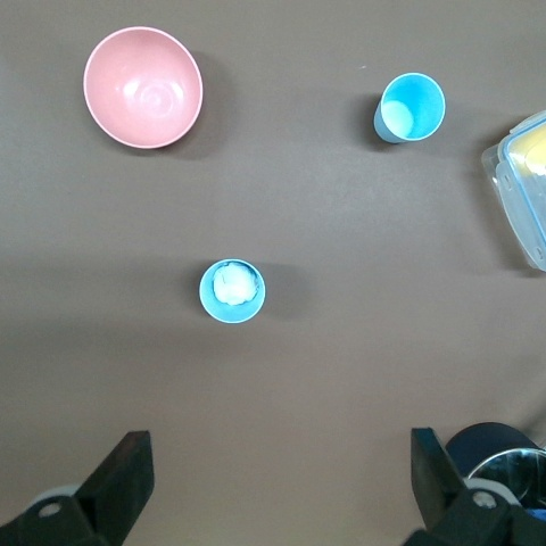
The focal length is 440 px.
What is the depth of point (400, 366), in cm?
63.5
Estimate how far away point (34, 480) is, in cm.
61.1
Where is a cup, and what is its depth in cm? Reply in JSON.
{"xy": [412, 108], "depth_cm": 57.1}
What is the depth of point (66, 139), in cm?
55.4
